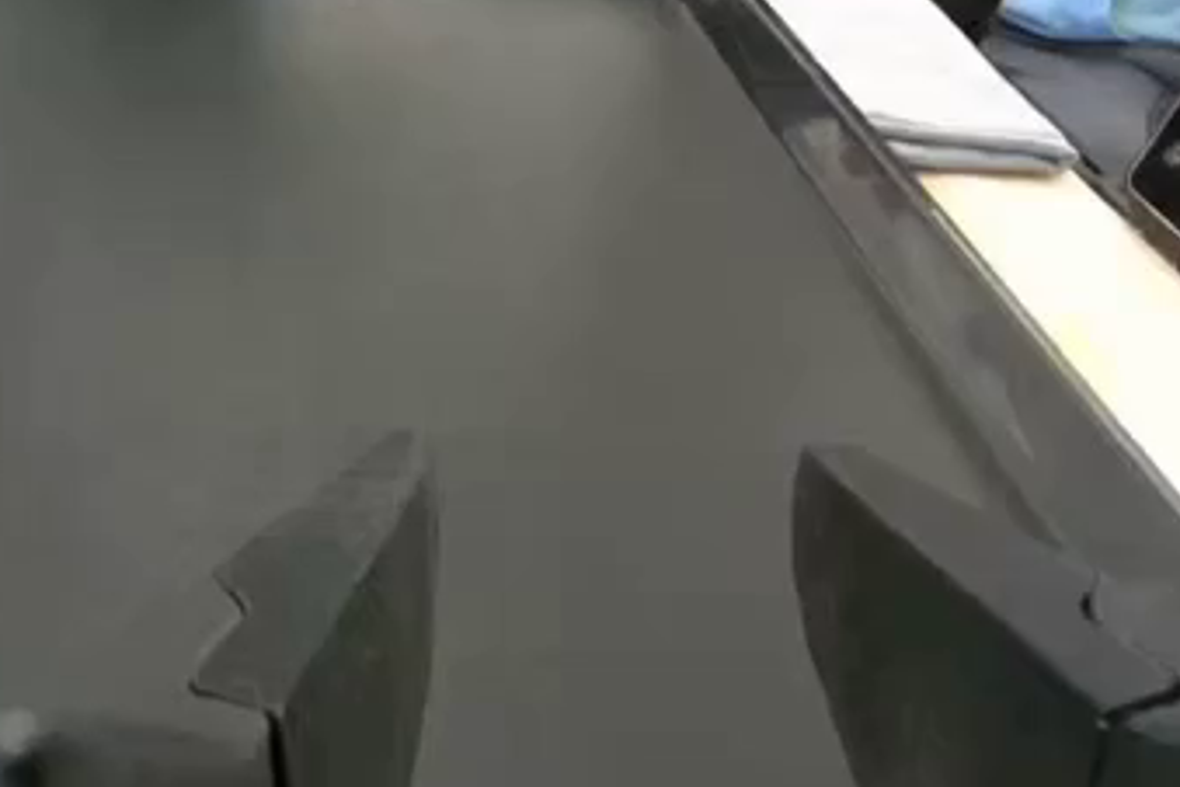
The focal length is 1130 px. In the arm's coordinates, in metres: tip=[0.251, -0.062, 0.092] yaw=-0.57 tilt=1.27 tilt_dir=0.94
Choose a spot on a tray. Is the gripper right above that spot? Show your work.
Tray: at (262, 168)
Where the gripper would land: below the image
Error right in the image ≈ -0.061 m
Error up in the image ≈ 0.181 m
Image right, in the arm's axes = (cos(yaw), sin(yaw)) = (cos(-0.57), sin(-0.57)) = (0.842, -0.540)
Image up, in the arm's axes = (-sin(yaw), cos(yaw)) = (0.540, 0.842)
Move = error right × image right + error up × image up = -0.061 × (0.842, -0.540) + 0.181 × (0.540, 0.842) = (0.046, 0.185) m
Goal = tip + move = (0.251, -0.062) + (0.046, 0.185) = (0.297, 0.123) m
Distance to move = √(0.046² + 0.185²) = 0.191 m
Lined up (within 0.02 m)? 0.191 ≥ 0.02, so no
